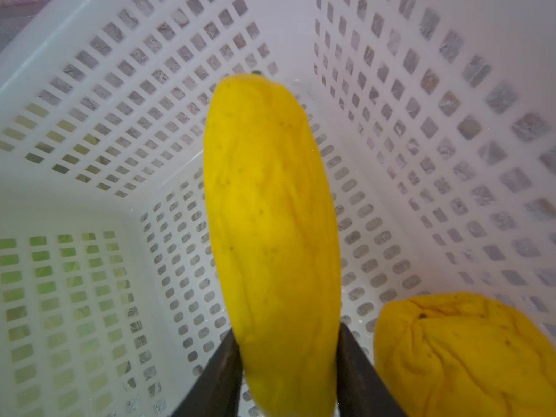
how far away is the spot at 132,368 from the spot at 358,237
Answer in millimeters.
Approximately 174 mm
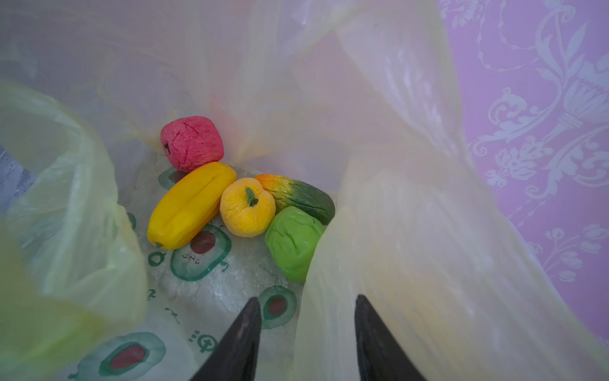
how far away is the spot at 237,347 from the spot at 526,200
Answer in millimeters.
Approximately 489 mm
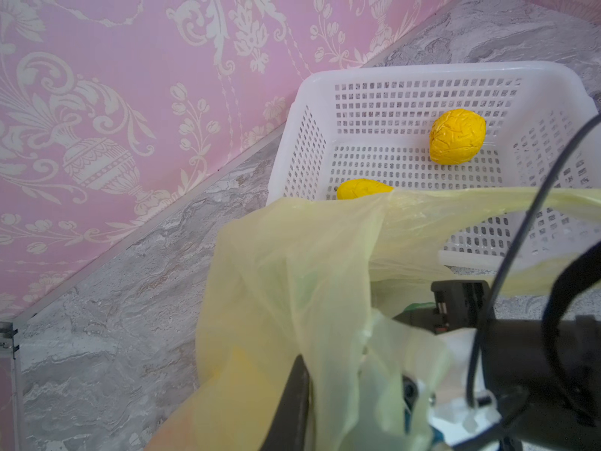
how far away is the spot at 43,110 from the spot at 287,68
Answer in millimeters.
Approximately 340 mm
